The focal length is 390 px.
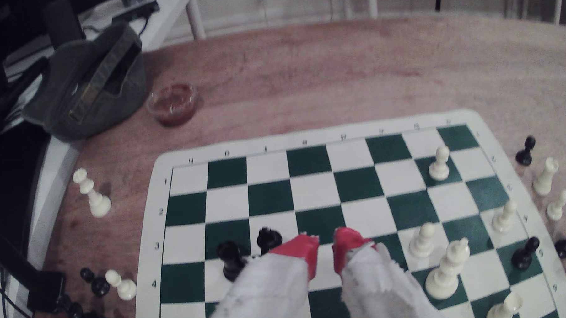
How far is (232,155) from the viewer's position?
34.4 cm

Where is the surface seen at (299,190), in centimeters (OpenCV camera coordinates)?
(1.3, 2.5, 30.8)

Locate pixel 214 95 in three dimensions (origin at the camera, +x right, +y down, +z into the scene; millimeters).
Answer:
(-74, -69, 411)

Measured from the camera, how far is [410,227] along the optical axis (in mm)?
270

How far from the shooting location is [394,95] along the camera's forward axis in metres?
0.38

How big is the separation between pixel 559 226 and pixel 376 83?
246 millimetres

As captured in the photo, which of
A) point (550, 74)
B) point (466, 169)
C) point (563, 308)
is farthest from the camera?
point (550, 74)

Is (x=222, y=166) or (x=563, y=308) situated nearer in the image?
(x=563, y=308)

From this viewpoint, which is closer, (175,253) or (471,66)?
(175,253)

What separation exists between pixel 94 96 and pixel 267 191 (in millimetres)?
209

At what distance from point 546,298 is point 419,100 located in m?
0.24

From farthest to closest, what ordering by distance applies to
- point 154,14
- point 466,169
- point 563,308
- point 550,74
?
point 154,14
point 550,74
point 466,169
point 563,308

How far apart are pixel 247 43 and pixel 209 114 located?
0.14 metres

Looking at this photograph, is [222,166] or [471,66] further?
[471,66]

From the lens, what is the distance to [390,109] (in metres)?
0.36

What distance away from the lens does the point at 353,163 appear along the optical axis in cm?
32.1

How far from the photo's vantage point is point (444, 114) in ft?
1.15

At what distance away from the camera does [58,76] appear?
17.21 inches

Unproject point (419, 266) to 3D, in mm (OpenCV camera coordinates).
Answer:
(94, 75, 247)

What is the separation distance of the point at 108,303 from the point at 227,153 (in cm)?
17.4

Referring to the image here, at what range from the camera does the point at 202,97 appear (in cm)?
41.1

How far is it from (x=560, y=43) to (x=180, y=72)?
59.0 cm

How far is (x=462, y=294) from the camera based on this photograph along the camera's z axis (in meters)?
0.23
